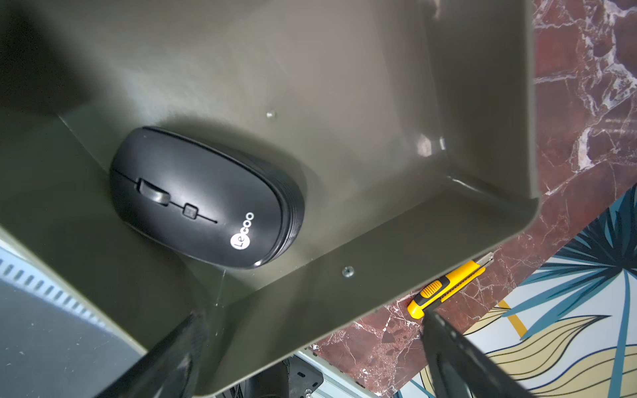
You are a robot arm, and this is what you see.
From the camera's perspective, if the gripper moves sideways to knock the dark grey mouse aside, is the gripper side closest to the dark grey mouse its left or right? -> left
Right or left: which direction should I push the dark grey mouse to close its gap with the photo's centre line? -> right
